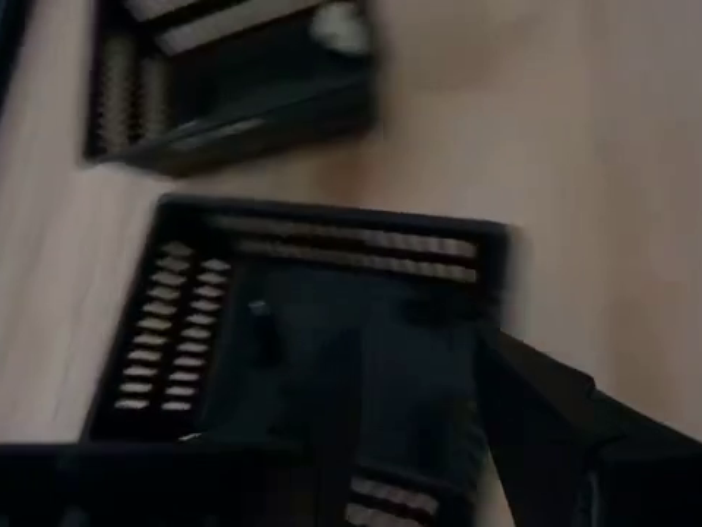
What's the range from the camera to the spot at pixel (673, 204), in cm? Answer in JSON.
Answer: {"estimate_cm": 19.1}
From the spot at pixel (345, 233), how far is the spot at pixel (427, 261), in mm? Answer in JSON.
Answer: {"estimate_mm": 35}
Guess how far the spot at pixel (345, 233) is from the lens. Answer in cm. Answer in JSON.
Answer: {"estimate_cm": 19.1}
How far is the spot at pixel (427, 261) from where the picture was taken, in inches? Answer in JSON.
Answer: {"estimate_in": 7.6}
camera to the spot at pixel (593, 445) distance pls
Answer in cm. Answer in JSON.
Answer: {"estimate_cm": 5.8}
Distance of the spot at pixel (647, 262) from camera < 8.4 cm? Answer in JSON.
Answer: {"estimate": false}
